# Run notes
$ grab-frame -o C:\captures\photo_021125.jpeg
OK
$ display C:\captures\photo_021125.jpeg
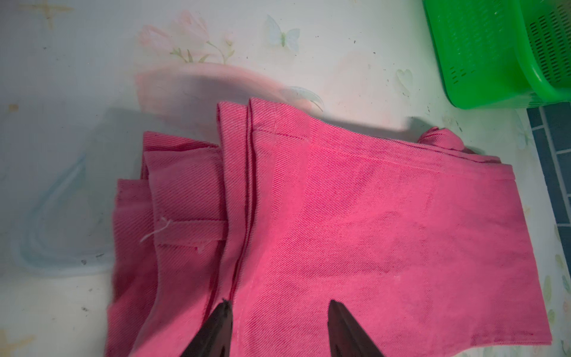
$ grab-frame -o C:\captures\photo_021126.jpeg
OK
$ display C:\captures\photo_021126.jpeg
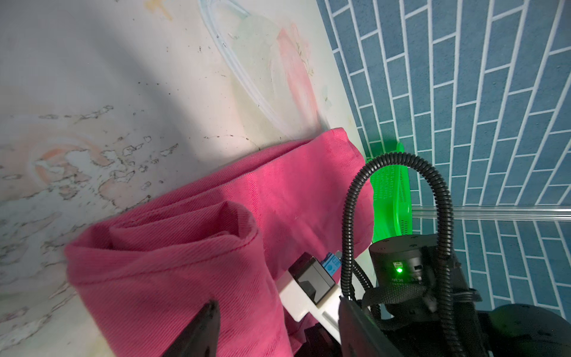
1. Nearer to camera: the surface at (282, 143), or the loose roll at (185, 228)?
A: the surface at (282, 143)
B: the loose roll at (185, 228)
B
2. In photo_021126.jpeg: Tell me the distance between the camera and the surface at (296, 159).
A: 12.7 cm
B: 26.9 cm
B
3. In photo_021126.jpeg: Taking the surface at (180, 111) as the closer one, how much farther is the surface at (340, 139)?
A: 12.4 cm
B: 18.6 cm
B
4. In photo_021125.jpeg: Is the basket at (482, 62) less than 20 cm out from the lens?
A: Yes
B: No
B
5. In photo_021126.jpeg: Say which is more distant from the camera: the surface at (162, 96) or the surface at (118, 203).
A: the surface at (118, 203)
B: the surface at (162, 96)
B
